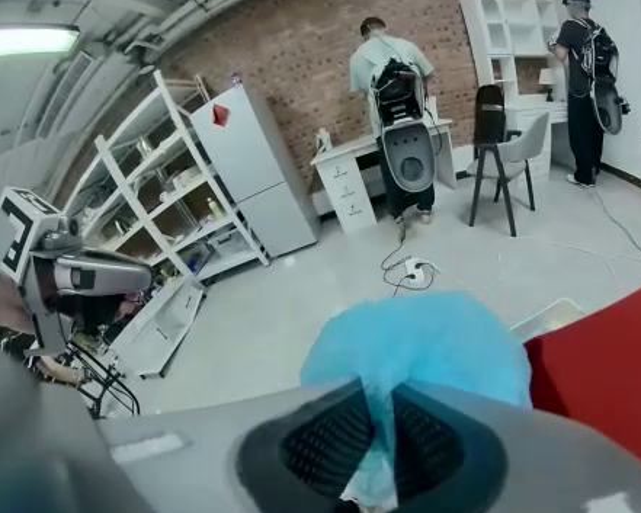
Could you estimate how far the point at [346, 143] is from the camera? Approximately 2.07 metres.
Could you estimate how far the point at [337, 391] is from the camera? Approximately 0.08 metres.
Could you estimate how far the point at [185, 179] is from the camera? Approximately 2.01 metres.
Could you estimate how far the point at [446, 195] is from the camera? Approximately 1.85 metres.
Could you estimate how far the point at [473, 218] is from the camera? Approximately 1.33 metres.
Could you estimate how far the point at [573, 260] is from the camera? Approximately 0.73 metres.
